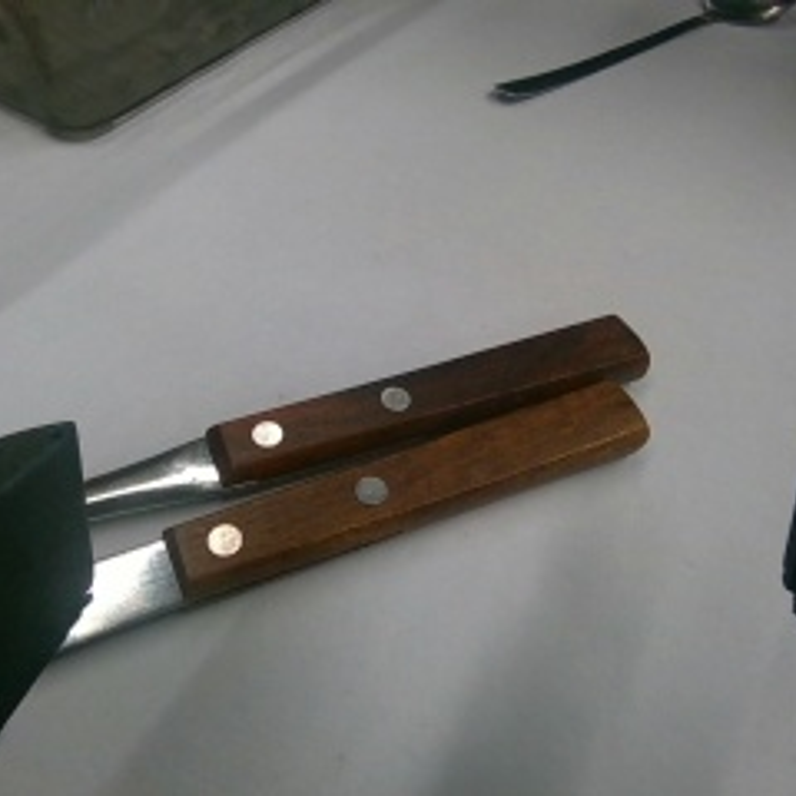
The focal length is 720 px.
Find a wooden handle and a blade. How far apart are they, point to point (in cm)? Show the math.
Wooden handle: at (369, 502), depth ≈ 13.3 cm
Blade: at (134, 592), depth ≈ 12.3 cm
Difference across the image ≈ 4.3 cm
Depth difference = 13.3 - 12.3 = 1.0 cm
Distance = √(difference across the image² + depth difference²) = √(4.3² + 1.0²) = 4.4 cm
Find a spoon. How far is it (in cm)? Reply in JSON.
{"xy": [538, 84], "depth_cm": 24.7}
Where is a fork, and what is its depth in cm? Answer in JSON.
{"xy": [270, 446], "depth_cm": 13.7}
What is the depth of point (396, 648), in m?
0.127
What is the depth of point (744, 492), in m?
0.157
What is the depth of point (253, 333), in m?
0.168
